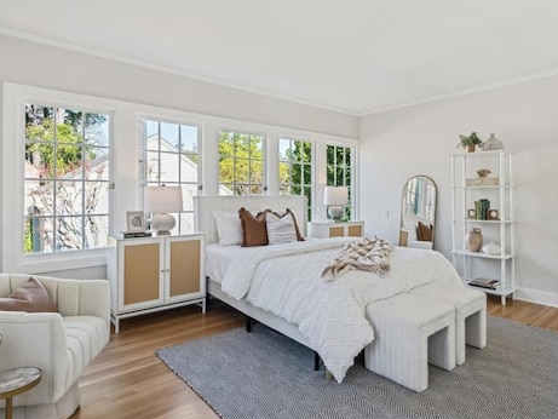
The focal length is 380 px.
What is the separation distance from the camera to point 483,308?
2.85 m

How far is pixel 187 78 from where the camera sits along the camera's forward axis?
4379 mm

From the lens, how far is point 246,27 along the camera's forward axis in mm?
3085

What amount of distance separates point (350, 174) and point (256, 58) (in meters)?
2.89

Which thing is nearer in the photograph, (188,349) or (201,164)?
(188,349)

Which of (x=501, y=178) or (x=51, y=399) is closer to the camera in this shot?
(x=51, y=399)

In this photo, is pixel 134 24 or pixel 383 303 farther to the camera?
pixel 134 24

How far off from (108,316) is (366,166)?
14.7 ft

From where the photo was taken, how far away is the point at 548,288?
4018mm

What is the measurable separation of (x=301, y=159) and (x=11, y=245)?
3501 millimetres

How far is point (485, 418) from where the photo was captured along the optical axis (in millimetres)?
2003

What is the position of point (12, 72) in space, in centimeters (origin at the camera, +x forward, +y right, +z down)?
(342, -228, -119)

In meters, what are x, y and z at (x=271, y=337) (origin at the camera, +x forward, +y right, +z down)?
(3.29, -0.05, 1.09)

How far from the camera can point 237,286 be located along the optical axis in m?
3.27

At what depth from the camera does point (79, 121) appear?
3.83 meters

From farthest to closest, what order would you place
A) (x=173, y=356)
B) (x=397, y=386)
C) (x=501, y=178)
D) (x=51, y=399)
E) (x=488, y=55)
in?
(x=501, y=178), (x=488, y=55), (x=173, y=356), (x=397, y=386), (x=51, y=399)

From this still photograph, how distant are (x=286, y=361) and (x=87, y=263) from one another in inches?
86.9

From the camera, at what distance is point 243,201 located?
15.3 feet

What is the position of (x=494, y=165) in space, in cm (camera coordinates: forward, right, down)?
(447, 267, -55)

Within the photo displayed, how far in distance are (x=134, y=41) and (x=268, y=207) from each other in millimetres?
2317

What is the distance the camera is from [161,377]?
266cm

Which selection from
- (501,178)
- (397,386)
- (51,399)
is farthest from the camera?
(501,178)

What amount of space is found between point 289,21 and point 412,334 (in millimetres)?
2449
